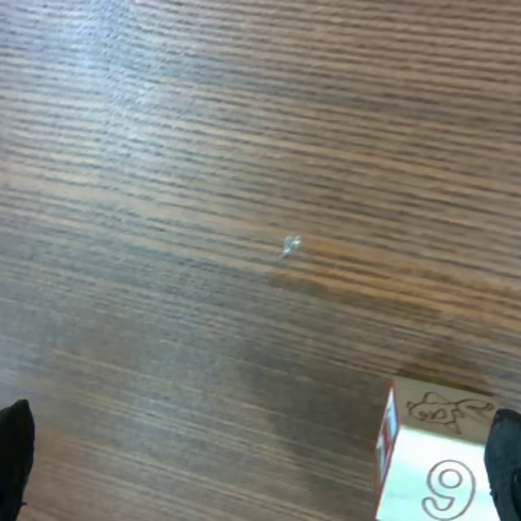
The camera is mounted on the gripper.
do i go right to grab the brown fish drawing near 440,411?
yes
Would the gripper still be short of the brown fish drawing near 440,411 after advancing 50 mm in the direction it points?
no
